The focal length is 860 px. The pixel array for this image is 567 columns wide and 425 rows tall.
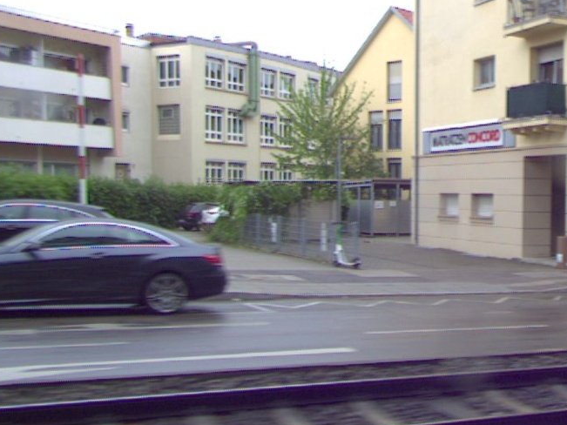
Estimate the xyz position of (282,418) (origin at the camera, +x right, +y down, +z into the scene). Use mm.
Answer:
(10, 1638, 7206)

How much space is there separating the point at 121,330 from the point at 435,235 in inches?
755

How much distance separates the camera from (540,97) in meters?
23.3

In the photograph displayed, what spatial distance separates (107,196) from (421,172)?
18.6 meters

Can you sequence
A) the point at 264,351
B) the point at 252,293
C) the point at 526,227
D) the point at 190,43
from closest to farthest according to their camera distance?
the point at 264,351, the point at 252,293, the point at 526,227, the point at 190,43

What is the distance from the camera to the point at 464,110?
2869cm

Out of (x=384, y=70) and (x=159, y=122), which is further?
(x=159, y=122)

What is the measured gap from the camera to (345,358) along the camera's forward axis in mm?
10328

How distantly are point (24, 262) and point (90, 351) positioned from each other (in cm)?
221

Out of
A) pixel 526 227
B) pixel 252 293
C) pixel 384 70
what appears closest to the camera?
pixel 252 293

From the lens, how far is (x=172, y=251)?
13.9m

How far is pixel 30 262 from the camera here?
42.7 ft

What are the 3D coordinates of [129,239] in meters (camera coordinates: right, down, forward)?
(-2.26, 0.40, 13.76)

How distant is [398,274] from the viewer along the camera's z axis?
20431mm

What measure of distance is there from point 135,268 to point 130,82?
4353cm

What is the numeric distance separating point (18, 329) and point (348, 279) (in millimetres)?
7974

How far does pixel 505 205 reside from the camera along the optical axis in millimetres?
26311

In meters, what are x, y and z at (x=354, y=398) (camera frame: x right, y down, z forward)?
(0.69, 1.70, 8.15)

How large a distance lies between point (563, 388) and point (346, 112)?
45.6 m

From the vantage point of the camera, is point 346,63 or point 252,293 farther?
point 346,63

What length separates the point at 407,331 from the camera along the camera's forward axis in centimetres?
1268

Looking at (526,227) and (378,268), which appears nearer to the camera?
(378,268)

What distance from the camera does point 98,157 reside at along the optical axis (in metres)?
53.7
